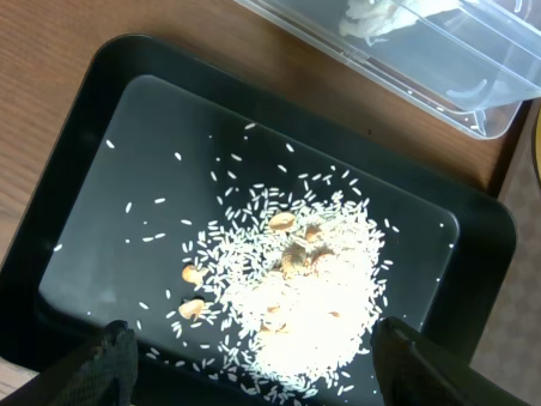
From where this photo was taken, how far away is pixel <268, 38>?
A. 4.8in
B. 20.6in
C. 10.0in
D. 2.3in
C
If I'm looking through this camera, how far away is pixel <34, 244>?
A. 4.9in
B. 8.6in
B
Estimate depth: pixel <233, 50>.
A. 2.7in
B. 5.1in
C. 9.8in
C
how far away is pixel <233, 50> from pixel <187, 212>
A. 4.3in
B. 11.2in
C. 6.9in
A
